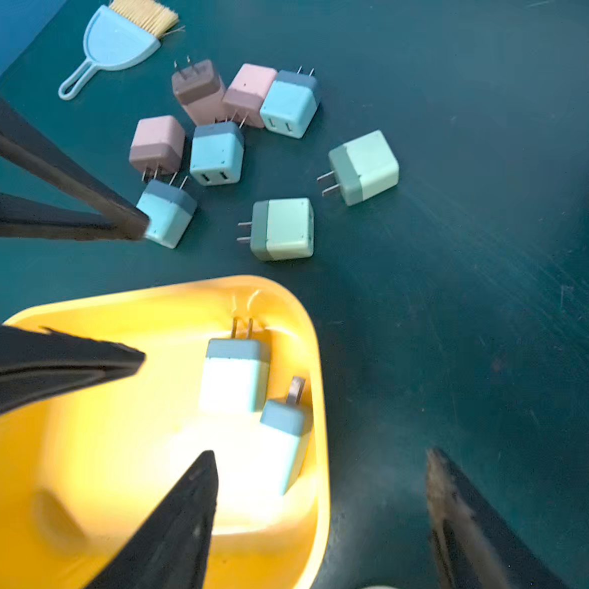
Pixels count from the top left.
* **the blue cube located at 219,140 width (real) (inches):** 1.8
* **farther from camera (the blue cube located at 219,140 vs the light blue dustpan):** light blue dustpan
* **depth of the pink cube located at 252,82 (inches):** 12.3
